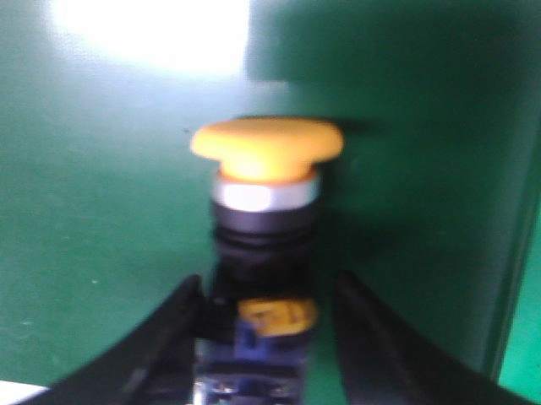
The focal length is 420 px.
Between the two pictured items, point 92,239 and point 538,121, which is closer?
point 538,121

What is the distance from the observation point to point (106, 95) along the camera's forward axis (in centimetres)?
12.7

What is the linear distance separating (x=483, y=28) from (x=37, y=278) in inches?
6.46

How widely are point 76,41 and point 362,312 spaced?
0.355 feet

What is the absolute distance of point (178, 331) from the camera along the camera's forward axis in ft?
0.281

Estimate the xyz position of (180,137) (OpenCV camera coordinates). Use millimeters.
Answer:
(-27, -17, 130)

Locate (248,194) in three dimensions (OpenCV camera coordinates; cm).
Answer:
(-0.4, 0.0, 9.4)

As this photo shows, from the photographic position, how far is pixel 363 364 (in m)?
0.088

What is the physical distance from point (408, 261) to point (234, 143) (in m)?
0.076

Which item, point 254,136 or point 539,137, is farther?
point 539,137

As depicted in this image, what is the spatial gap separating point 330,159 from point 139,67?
2.49 inches

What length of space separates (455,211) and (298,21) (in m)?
0.075

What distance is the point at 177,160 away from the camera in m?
0.132

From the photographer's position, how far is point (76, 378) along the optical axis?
2.67 inches

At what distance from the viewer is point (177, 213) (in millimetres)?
138

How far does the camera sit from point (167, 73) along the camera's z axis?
12.4 centimetres

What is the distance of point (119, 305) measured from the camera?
0.152 meters

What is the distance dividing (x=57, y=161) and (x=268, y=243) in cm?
8.0

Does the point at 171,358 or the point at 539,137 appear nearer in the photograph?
the point at 171,358

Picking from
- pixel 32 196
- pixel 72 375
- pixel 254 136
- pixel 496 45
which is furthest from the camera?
pixel 32 196

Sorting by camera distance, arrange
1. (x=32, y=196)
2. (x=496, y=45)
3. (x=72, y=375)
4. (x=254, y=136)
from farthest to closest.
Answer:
(x=32, y=196) → (x=496, y=45) → (x=254, y=136) → (x=72, y=375)

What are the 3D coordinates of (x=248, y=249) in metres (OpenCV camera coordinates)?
(-0.004, 0.013, 0.097)

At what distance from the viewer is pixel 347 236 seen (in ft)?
0.445
